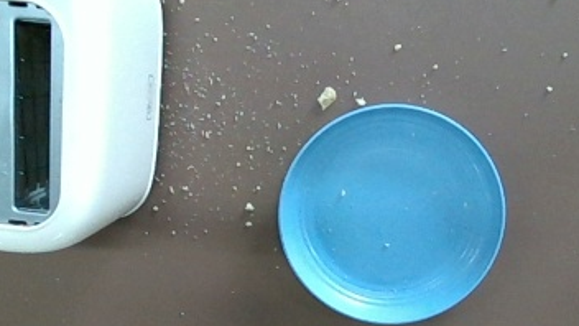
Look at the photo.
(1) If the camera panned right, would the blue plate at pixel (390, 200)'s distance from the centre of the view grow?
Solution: no
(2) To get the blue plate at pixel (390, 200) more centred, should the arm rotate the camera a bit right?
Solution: yes
